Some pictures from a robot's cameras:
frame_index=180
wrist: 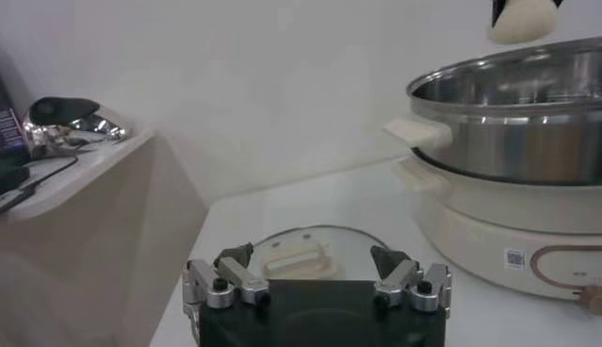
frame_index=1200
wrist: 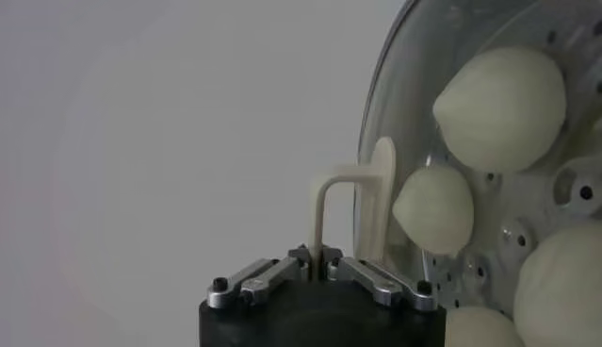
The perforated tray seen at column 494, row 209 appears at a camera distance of 0.216 metres.
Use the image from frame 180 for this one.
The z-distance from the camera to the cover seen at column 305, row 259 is 0.409 metres.
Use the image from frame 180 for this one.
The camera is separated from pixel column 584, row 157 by 0.247 metres.
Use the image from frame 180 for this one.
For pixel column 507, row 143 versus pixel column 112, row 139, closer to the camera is pixel column 507, row 143.
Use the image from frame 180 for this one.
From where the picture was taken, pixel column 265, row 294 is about 0.149 metres away.
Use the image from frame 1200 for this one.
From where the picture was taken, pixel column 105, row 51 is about 0.441 metres away.
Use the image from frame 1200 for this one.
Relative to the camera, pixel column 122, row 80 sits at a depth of 0.451 metres.
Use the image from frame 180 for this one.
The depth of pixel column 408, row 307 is 0.144 metres.
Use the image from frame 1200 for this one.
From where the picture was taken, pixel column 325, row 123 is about 0.492 metres away.
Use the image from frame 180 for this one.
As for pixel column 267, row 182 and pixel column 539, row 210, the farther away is pixel column 267, row 182.
